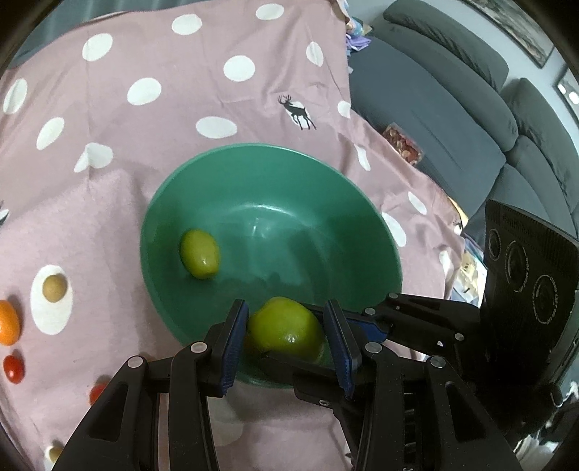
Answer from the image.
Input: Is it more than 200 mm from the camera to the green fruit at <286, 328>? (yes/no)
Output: no
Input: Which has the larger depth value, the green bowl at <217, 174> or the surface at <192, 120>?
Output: the surface at <192, 120>
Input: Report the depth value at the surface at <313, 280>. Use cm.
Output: 23.4 cm
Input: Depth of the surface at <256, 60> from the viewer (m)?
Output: 0.352 m
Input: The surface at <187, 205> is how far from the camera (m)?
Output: 0.184 m
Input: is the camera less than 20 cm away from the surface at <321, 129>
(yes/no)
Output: no
